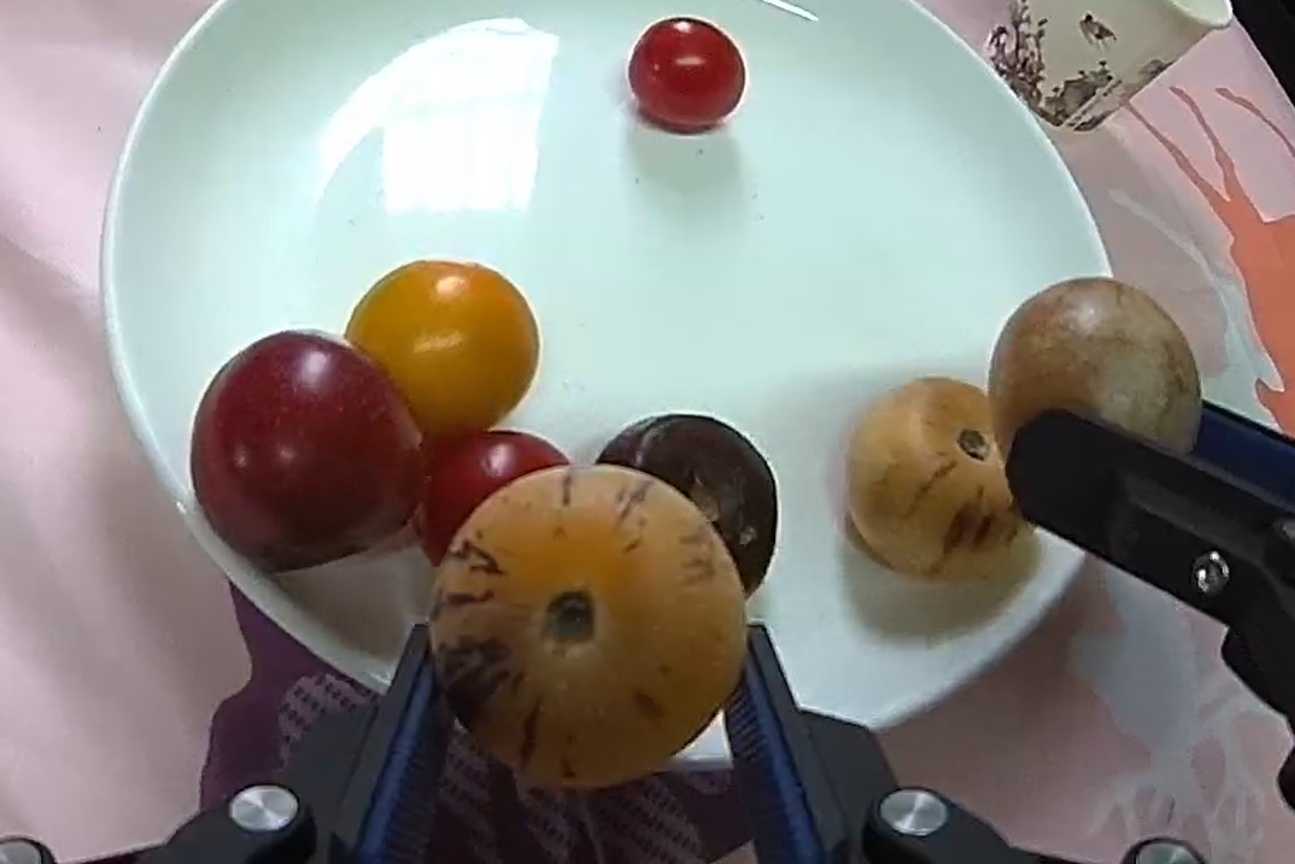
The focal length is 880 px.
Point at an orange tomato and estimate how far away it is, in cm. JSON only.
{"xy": [445, 343], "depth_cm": 16.1}
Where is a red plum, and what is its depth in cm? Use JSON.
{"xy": [303, 471], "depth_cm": 13.0}
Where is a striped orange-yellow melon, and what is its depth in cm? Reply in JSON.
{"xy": [587, 624], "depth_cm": 10.0}
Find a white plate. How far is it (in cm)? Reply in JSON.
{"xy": [587, 205], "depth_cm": 22.4}
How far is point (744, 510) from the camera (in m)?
0.168
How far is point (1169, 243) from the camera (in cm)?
26.1
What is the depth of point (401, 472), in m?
0.137
